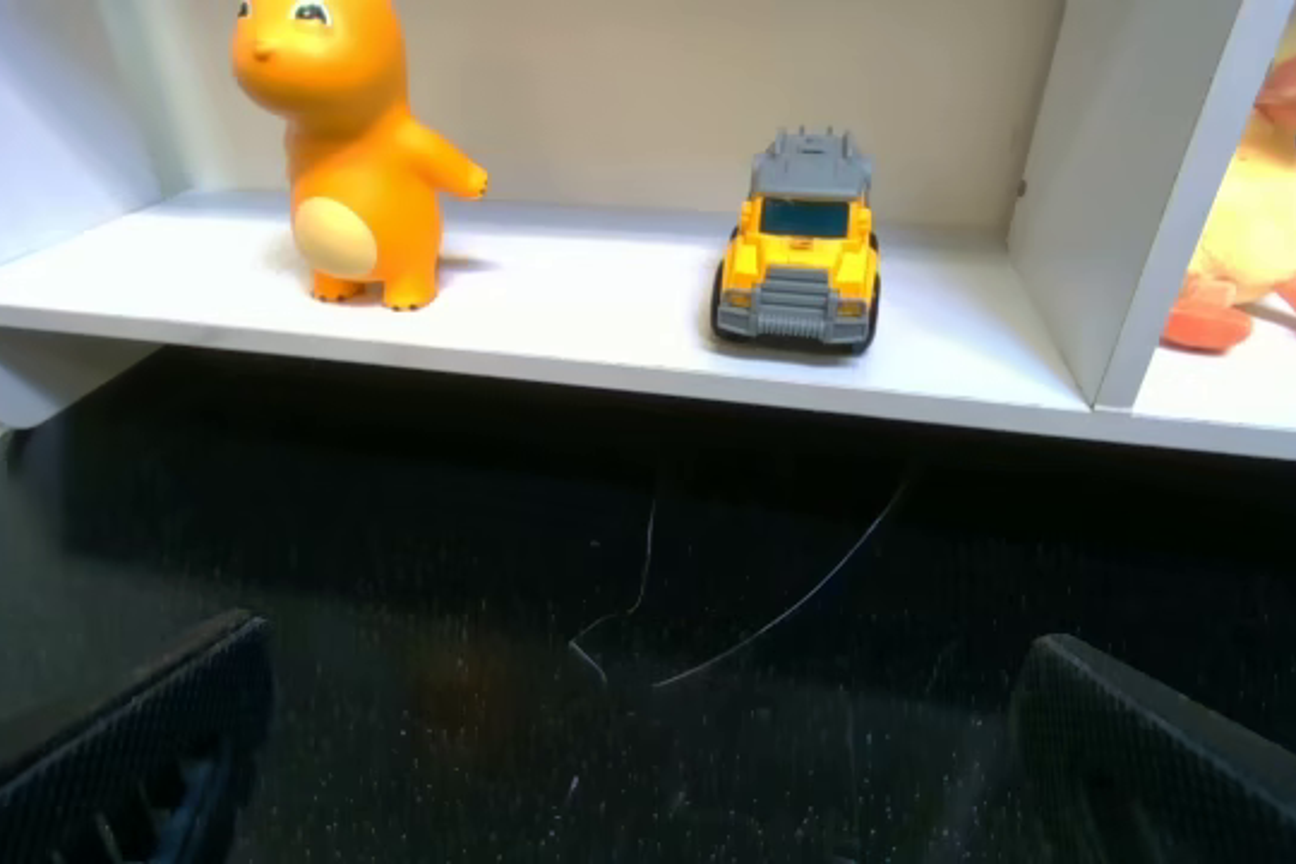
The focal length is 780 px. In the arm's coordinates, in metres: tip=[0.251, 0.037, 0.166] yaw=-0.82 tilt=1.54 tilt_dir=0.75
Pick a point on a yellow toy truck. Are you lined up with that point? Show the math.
Yellow toy truck: at (800, 279)
Spot straight below the gripper: below the image
Error right in the image ≈ 0.056 m
Error up in the image ≈ 0.209 m
Image right, in the arm's axes = (cos(yaw), sin(yaw)) = (cos(-0.82), sin(-0.82)) = (0.682, -0.731)
Image up, in the arm's axes = (-sin(yaw), cos(yaw)) = (0.731, 0.682)
Move = error right × image right + error up × image up = 0.056 × (0.682, -0.731) + 0.209 × (0.731, 0.682) = (0.191, 0.102) m
Target = tip + move = (0.251, 0.037) + (0.191, 0.102) = (0.442, 0.139) m
Length of the move = √(0.191² + 0.102²) = 0.217 m
Lined up (within 0.02 m)? 0.217 ≥ 0.02, so no
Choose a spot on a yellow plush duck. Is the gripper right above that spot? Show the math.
Yellow plush duck: at (1254, 253)
Spot straight below the gripper: below the image
Error right in the image ≈ 0.236 m
Error up in the image ≈ 0.244 m
Image right, in the arm's axes = (cos(yaw), sin(yaw)) = (cos(-0.82), sin(-0.82)) = (0.682, -0.731)
Image up, in the arm's axes = (-sin(yaw), cos(yaw)) = (0.731, 0.682)
Move = error right × image right + error up × image up = 0.236 × (0.682, -0.731) + 0.244 × (0.731, 0.682) = (0.339, -0.006) m
Target = tip + move = (0.251, 0.037) + (0.339, -0.006) = (0.590, 0.031) m
Length of the move = √(0.339² + (-0.006)²) = 0.339 m
Lined up (within 0.02 m)? 0.339 ≥ 0.02, so no
